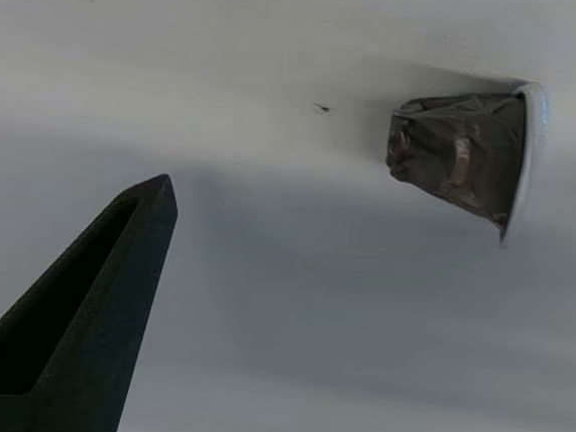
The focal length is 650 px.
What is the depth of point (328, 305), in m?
0.15
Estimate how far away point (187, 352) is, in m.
0.16
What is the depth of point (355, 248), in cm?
14.8
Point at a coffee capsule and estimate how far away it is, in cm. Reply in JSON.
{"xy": [463, 154], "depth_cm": 10.7}
